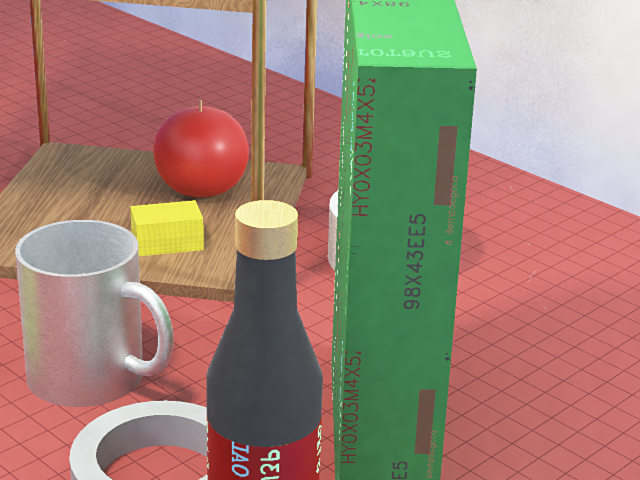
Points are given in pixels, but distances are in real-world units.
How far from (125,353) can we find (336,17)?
686 millimetres

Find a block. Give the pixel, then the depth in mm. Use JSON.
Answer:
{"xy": [167, 227], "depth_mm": 1060}

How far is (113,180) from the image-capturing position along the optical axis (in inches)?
46.77

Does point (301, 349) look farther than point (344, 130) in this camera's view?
No

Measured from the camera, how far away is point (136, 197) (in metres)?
1.159

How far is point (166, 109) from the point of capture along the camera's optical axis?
1.366 metres

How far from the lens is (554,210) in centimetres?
118.6

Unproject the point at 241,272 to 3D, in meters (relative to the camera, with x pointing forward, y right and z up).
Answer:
(0.652, -0.038, -0.016)

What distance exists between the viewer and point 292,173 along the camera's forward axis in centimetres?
121.2

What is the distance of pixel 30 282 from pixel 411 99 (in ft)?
1.056

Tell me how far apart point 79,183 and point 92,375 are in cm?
32.9

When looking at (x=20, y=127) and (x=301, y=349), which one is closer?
(x=301, y=349)

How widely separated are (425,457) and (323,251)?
14.27 inches

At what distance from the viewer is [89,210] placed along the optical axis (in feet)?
3.722

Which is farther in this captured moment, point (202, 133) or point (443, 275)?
point (202, 133)

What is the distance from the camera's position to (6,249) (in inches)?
42.08

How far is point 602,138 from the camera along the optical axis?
127.7 cm

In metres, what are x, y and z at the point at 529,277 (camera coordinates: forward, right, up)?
(1.076, 0.168, -0.030)
